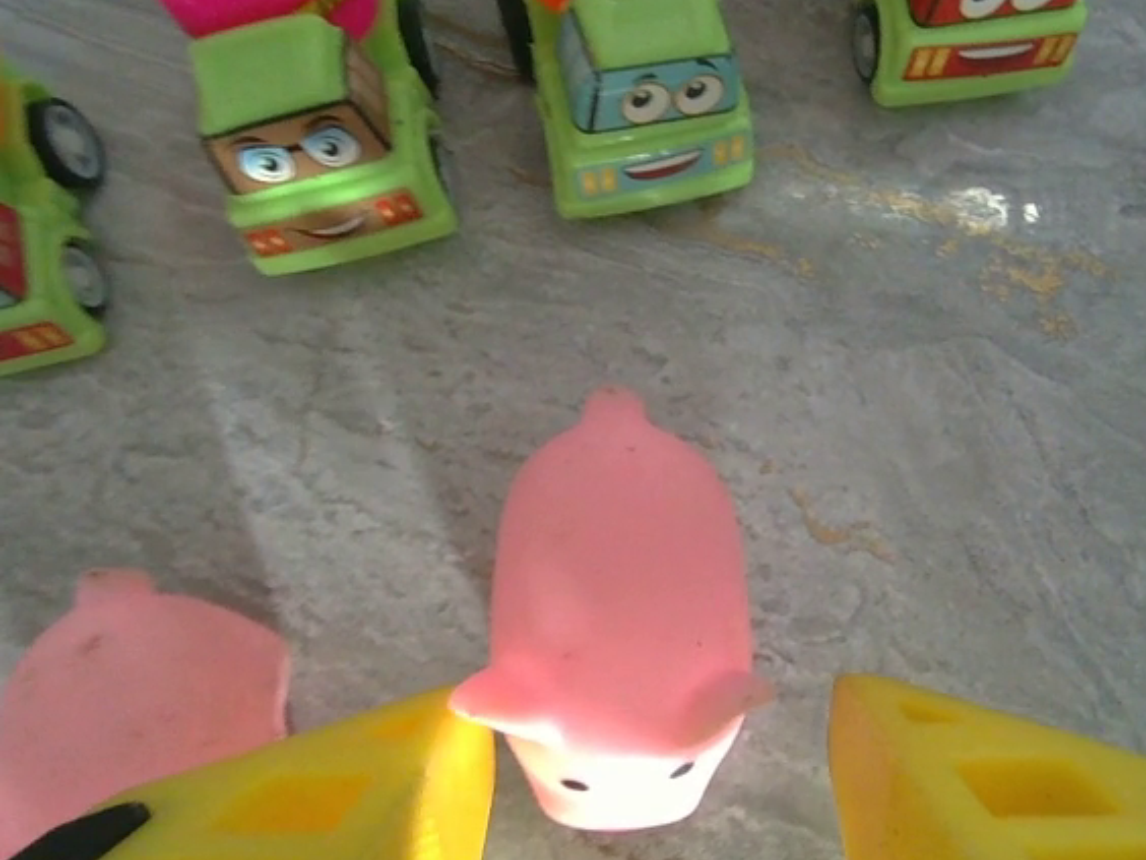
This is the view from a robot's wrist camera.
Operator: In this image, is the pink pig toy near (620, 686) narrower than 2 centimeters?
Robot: no
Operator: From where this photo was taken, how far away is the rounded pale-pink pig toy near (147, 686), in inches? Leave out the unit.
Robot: 3.3
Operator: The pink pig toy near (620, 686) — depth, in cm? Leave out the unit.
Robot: 7.9
